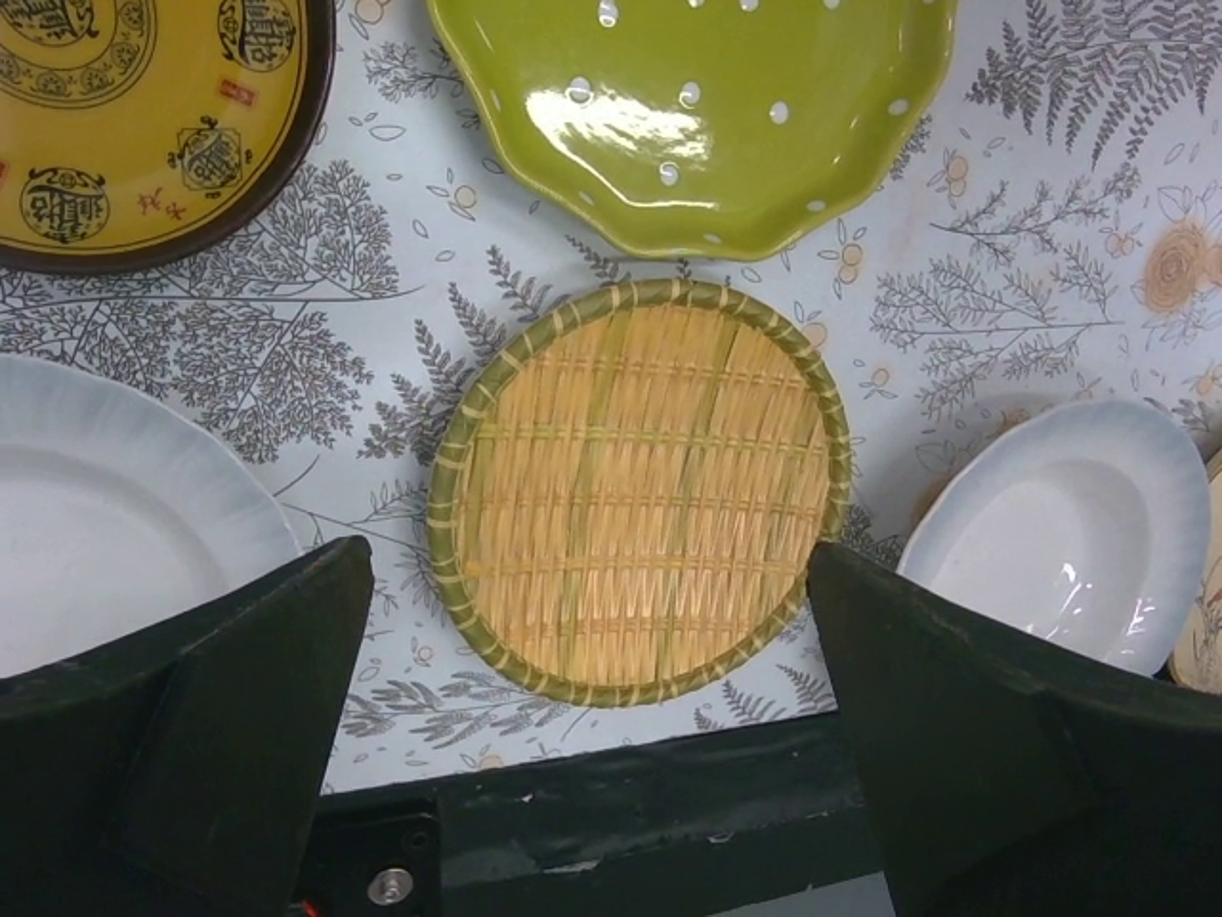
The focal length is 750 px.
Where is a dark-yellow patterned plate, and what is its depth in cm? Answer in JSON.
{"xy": [146, 115], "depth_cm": 22.0}
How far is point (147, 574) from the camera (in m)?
0.262
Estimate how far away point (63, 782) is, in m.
0.065
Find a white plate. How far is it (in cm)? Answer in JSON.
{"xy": [1051, 535], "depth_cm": 39.2}
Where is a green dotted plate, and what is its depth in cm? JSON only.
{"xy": [697, 115], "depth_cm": 26.8}
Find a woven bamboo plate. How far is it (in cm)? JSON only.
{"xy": [642, 491], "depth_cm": 30.8}
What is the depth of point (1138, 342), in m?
0.385
